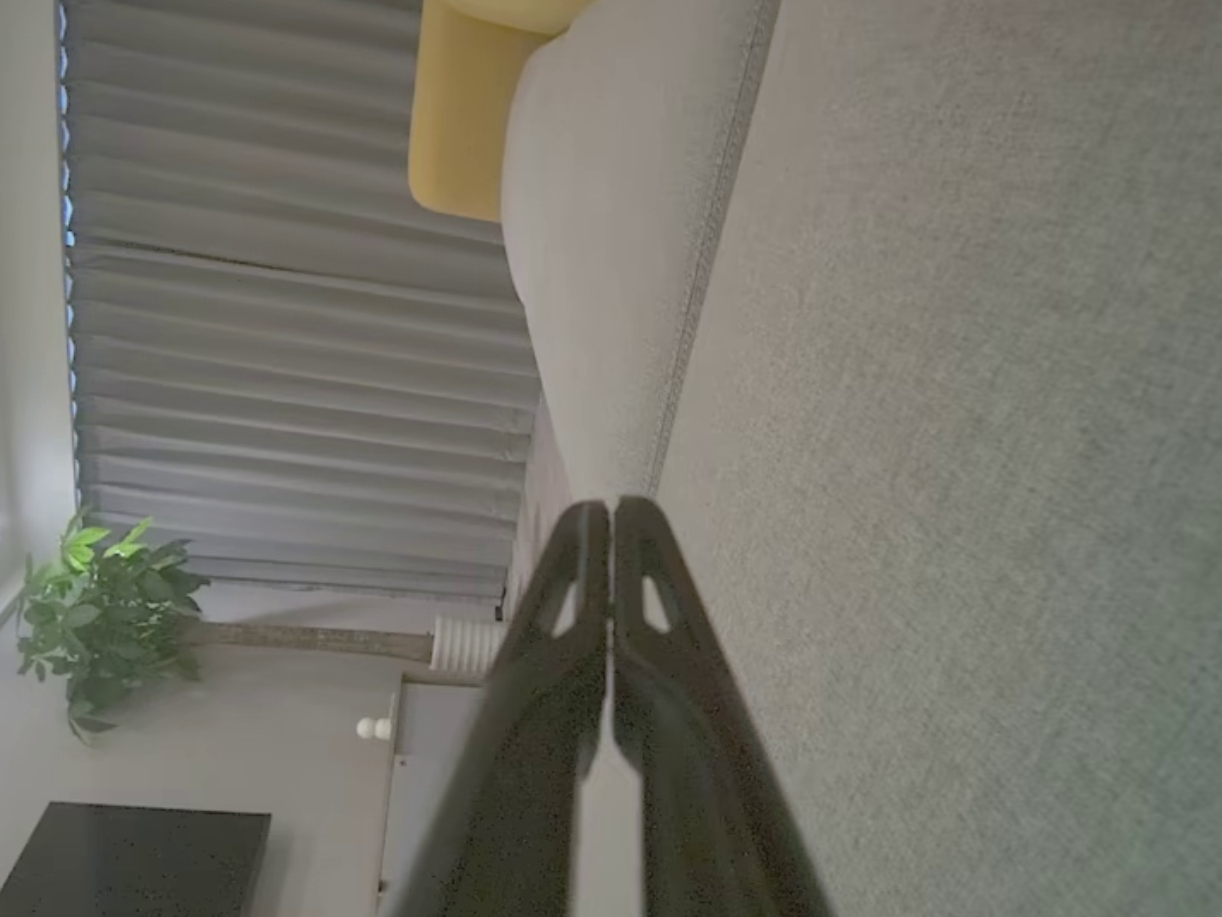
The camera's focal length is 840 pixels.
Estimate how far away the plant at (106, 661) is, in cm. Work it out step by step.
Real span: about 74.2 cm
Opposite edges: (102, 730), (113, 542)
Apparent span = sqrt((113 - 102)^2 + (730 - 542)^2) = 188 px
Distance = focal length * real span / apparent span = 840 * 74.2 / 188 = 331.5 cm
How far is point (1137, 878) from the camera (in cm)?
13.5
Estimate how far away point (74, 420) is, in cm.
364.4
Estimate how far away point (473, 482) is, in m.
4.100
